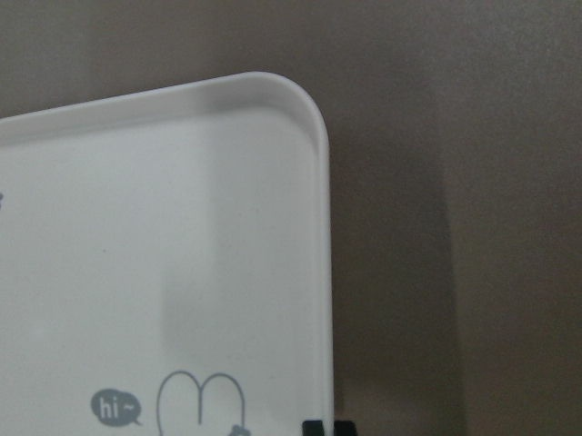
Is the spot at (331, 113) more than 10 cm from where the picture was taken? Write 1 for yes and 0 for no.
1
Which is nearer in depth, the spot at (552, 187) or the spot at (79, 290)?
The spot at (552, 187), by the look of it.
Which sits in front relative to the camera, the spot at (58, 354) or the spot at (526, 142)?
Pretty sure it's the spot at (526, 142).
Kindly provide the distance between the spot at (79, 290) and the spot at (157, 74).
Around 12.2 cm, point to point.
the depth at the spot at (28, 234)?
I'd estimate 23.3 cm.
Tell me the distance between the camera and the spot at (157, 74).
The depth is 22.5 cm.
